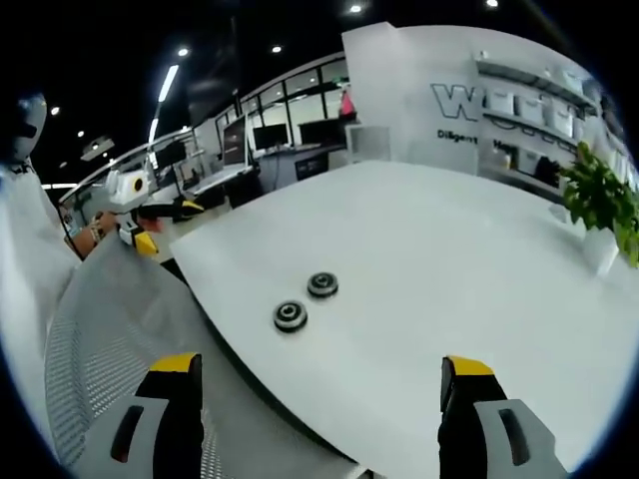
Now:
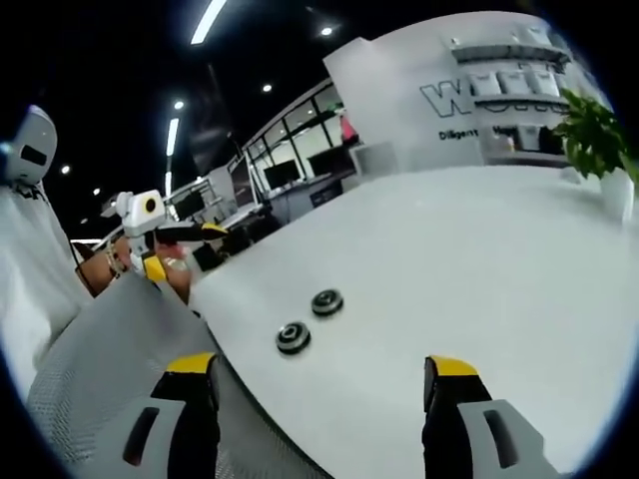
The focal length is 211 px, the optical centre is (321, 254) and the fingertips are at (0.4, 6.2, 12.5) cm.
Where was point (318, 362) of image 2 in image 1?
[315, 344]
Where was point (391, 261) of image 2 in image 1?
[385, 254]
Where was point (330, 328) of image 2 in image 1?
[327, 312]
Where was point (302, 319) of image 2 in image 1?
[298, 298]
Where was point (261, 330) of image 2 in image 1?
[252, 303]
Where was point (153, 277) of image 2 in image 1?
[143, 252]
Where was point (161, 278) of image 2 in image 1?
[151, 252]
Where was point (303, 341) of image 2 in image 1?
[301, 322]
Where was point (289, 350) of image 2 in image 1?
[286, 329]
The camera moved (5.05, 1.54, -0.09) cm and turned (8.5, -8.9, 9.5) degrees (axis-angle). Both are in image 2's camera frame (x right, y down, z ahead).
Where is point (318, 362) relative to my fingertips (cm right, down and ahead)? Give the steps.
Match in image 1: (315, 344)
Lens distortion: small
With the camera's turn undone = (315, 344) rotated by (-8.5, 8.9, -9.5) degrees = (368, 382)
Shift in x = 368 - 318 = 50 px
Pixels from centre = 368 - 321 = 47 px
Depth = (focal length * move right - pixels from centre * move ahead) / shift = (211 * 5.05 - 47 * (-0.09)) / 50 = (1065.55 - (-4.23)) / 50 = 1069.78 / 50 = 21.4 cm
Right of the camera ≈ -0.4 cm
Down from the camera ≈ 12.1 cm
From the fingertips = (right, down, depth) - fingertips = (-0.4, 12.1, 21.4) - (0.4, 6.2, 12.5) = (-0.8, 5.9, 8.9) cm
If I closed now, would that point be between the fingertips? no
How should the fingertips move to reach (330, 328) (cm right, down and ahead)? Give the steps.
Match in image 1: (327, 312)
Lens distortion: small
With the camera's turn undone = (327, 312) rotated by (-8.5, 8.9, -9.5) degrees = (374, 344)
Shift in x = 374 - 330 = 44 px
Pixels from centre = 374 - 321 = 53 px
Depth = (focal length * move right - pixels from centre * move ahead) / shift = (211 * 5.05 - 53 * (-0.09)) / 44 = (1065.55 - (-4.77)) / 44 = 1070.32 / 44 = 24.3 cm
Right of the camera ≈ 1.1 cm
Down from the camera ≈ 8.9 cm
From the fingertips = (right, down, depth) - fingertips = (1.1, 8.9, 24.3) - (0.4, 6.2, 12.5) = (0.7, 2.7, 11.8) cm
If I closed now, would that point be between the fingertips? no
